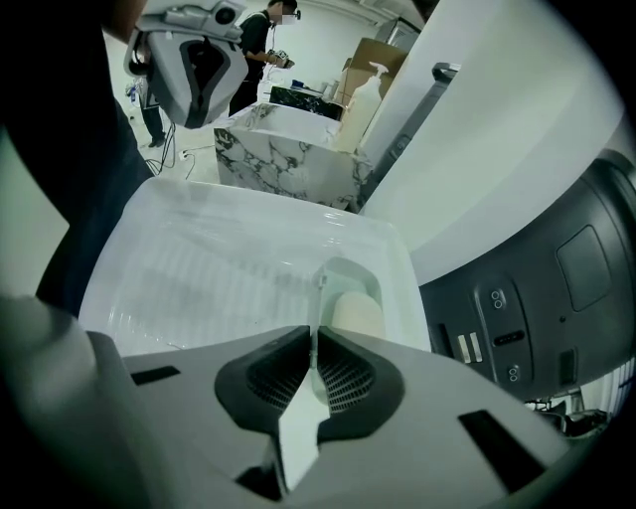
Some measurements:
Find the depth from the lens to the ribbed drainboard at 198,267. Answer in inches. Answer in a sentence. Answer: It's about 6.6 inches away.
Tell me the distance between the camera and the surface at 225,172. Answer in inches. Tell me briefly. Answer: 15.5 inches or so.
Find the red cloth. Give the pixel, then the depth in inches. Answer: I don't see a red cloth.
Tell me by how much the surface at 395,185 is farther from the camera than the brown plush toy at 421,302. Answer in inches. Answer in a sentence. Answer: This photo doesn't show any brown plush toy.
